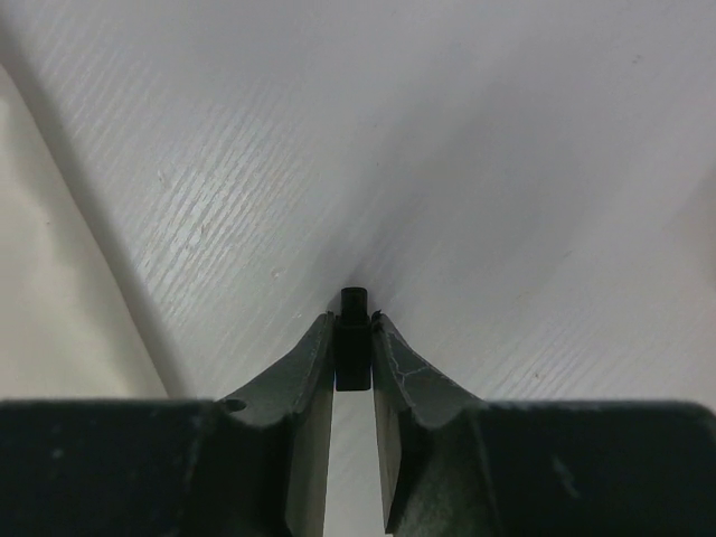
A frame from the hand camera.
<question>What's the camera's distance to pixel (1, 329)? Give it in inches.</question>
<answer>5.2</answer>
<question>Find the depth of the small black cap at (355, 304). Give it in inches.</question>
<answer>5.6</answer>
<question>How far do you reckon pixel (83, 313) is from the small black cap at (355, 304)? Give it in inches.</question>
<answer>3.3</answer>
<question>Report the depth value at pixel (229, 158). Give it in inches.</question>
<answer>5.4</answer>
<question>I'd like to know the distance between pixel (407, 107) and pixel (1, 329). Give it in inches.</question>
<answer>5.6</answer>
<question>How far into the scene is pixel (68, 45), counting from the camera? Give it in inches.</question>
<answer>5.0</answer>
